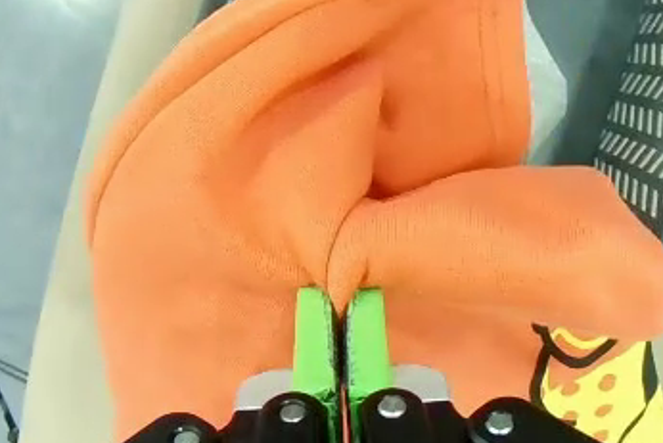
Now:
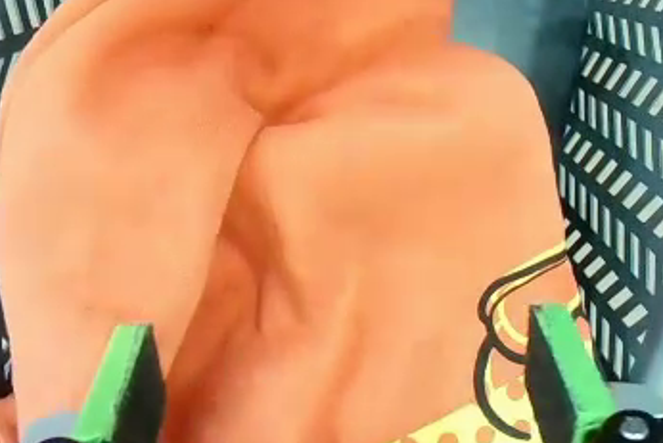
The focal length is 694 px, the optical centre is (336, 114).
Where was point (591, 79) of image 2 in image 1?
[644, 34]
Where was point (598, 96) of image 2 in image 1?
[649, 43]
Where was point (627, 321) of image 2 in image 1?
[662, 176]
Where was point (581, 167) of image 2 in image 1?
[632, 97]
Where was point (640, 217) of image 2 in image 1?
out of view
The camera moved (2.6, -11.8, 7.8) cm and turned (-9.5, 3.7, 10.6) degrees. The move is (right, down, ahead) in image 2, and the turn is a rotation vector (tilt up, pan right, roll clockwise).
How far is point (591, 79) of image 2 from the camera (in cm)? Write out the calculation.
Match in image 1: (644, 34)
Lens distortion: too large to triangulate
Estimated depth ≈ 27.9 cm
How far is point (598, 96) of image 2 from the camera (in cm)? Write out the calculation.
Match in image 1: (649, 43)
Lens distortion: too large to triangulate
Estimated depth ≈ 27.0 cm
